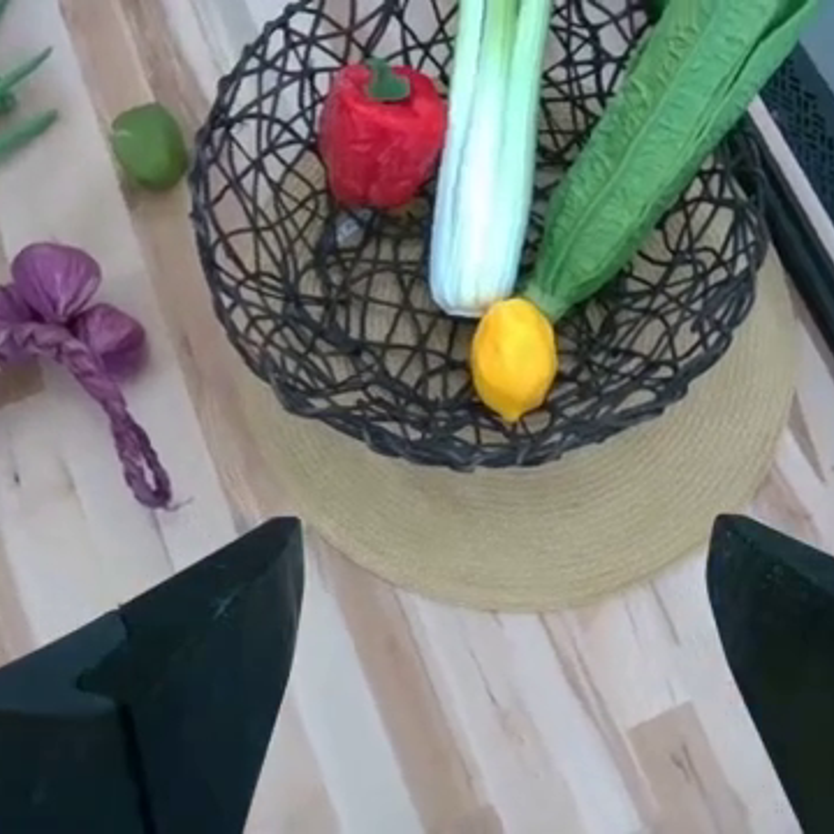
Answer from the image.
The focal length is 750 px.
[request] Which way, right or left, would the red pepper at (385,119) travel in the picture if someone kicked it straight away from the yellow lemon?
[reply] left
[request] If the red pepper at (385,119) and the yellow lemon swapped places, on which side of the red pepper at (385,119) would the yellow lemon then be in the image, right or left?
[reply] left
[request] If a scanner read this picture from top to bottom, which of the yellow lemon or the red pepper at (385,119) would get scanned last?
[reply] the yellow lemon
